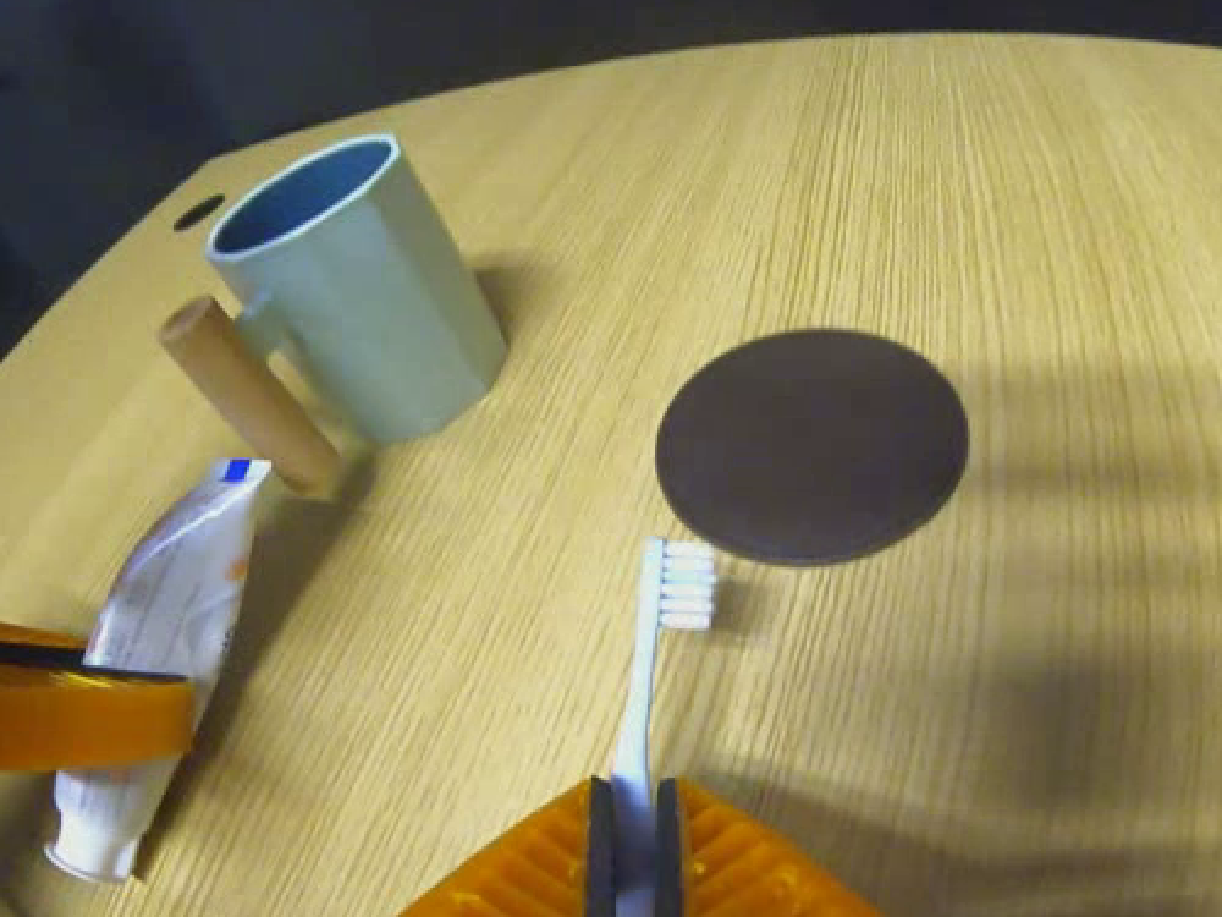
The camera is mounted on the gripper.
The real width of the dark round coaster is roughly 9.0 cm.
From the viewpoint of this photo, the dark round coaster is 22.5 cm away.
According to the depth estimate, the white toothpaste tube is 18.3 cm from the camera.
